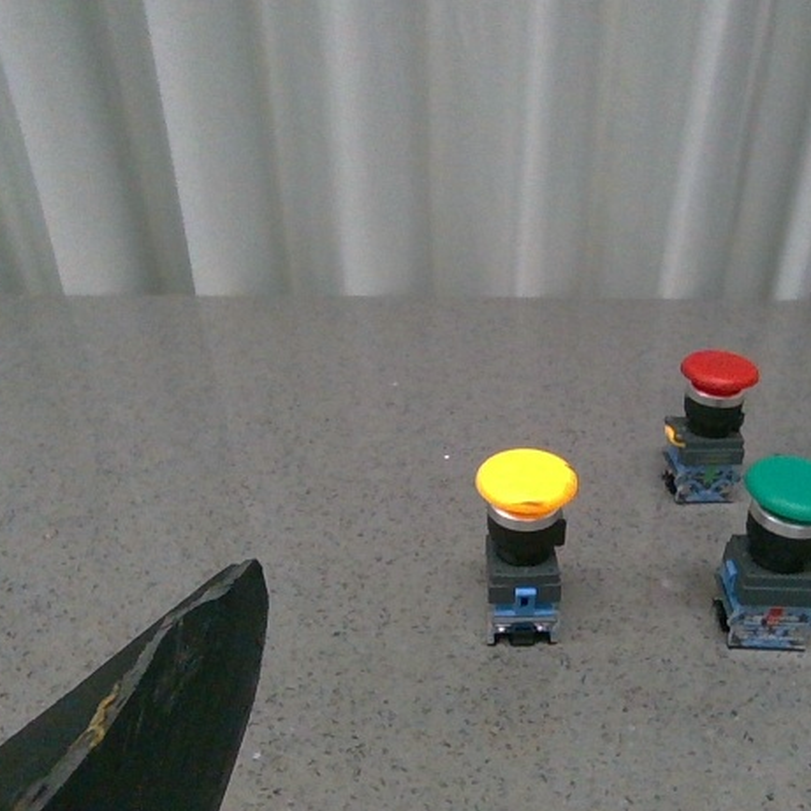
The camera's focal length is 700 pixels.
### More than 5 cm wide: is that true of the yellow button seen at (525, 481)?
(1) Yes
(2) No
(2)

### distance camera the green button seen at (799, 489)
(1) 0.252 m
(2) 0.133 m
(1)

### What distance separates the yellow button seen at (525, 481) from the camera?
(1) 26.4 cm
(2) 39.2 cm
(1)

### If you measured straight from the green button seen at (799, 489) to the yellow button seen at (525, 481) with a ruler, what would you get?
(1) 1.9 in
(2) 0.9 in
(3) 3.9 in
(3)

